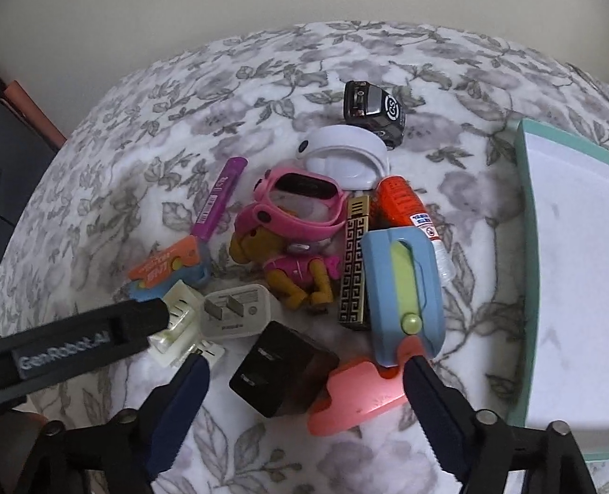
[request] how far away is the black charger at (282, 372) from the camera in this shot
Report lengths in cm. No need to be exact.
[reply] 11 centimetres.
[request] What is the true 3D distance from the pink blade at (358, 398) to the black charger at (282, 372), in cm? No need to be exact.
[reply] 4 centimetres.
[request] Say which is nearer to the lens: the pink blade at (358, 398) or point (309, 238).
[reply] The pink blade at (358, 398).
